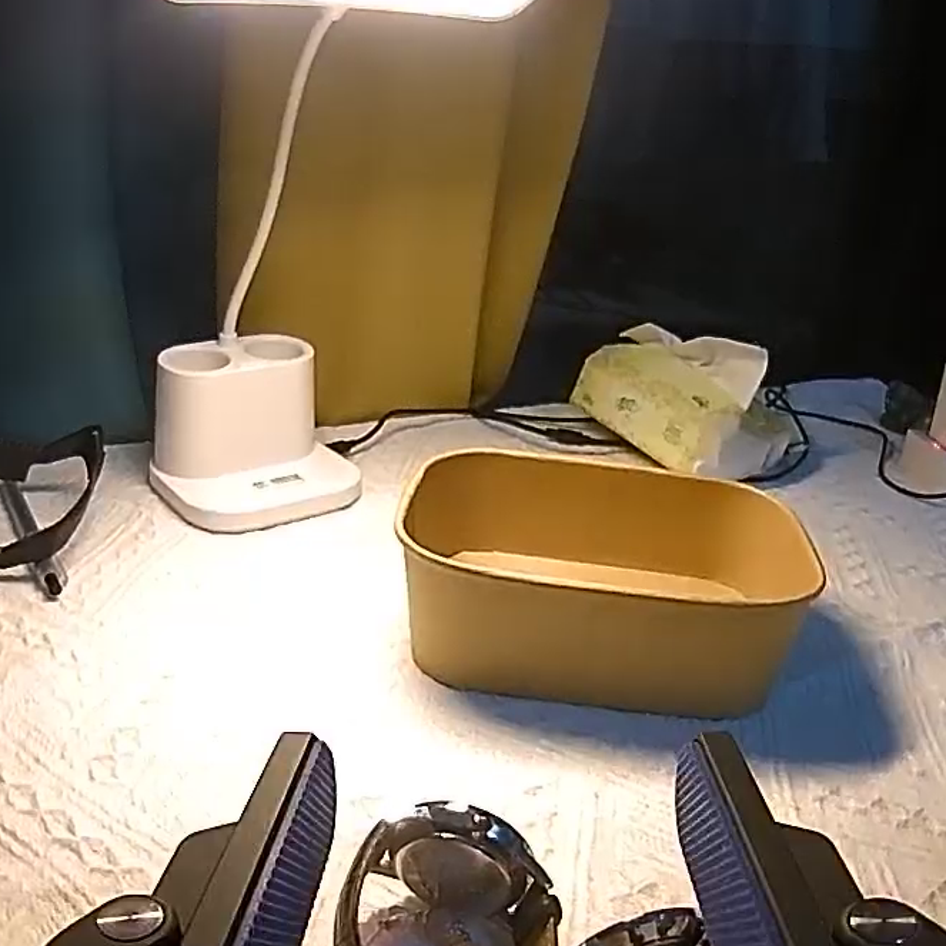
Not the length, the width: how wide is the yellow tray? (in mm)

Roughly 144 mm.

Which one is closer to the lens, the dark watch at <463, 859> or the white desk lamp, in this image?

The dark watch.

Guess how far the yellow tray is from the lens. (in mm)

Roughly 415 mm.

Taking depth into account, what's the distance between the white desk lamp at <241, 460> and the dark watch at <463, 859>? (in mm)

Roughly 302 mm.

